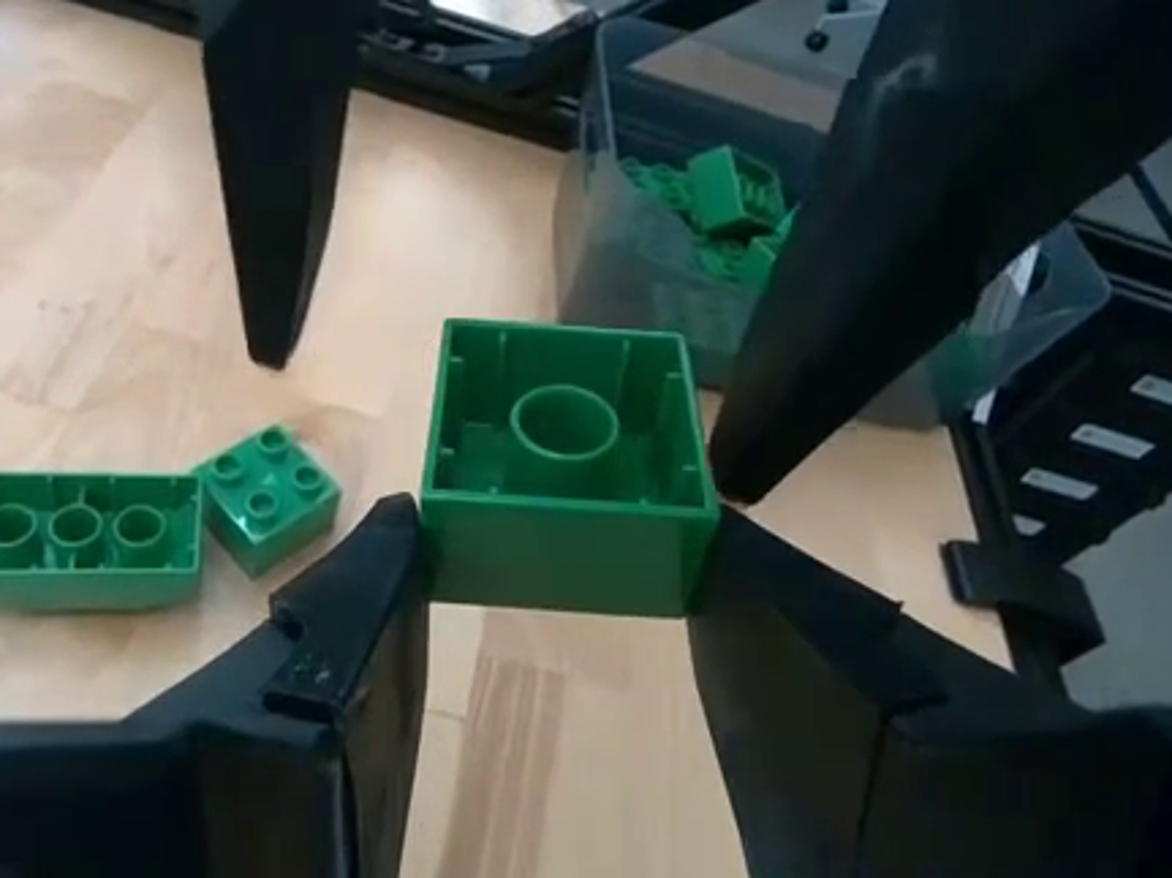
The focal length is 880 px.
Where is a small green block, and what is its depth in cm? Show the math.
Pixel: (267, 485)
Edge pixels: (236, 447), (299, 548)
Apparent size = sqrt((299 - 236)^2 + (548 - 447)^2) = 119 px
Real size ≈ 3.5 cm
Depth = focal length * real size / apparent size = 880 * 3.5 / 119 = 25.9 cm
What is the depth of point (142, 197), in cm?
35.3
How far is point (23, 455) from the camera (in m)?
0.264
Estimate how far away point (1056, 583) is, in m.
0.323
